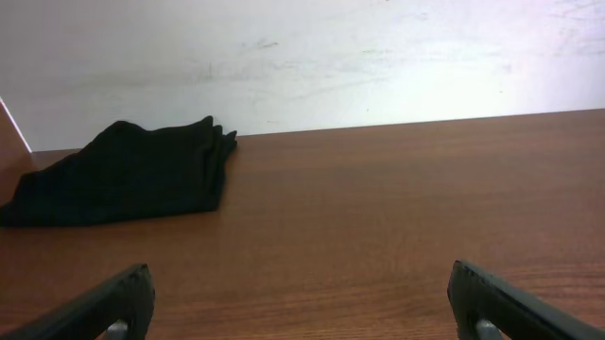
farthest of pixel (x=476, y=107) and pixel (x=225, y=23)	pixel (x=476, y=107)
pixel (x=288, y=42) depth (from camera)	54.5 cm
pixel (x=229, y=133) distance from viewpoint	60.5 cm
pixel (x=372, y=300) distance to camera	28.2 cm
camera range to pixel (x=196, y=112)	60.6 cm
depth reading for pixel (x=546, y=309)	6.4 cm
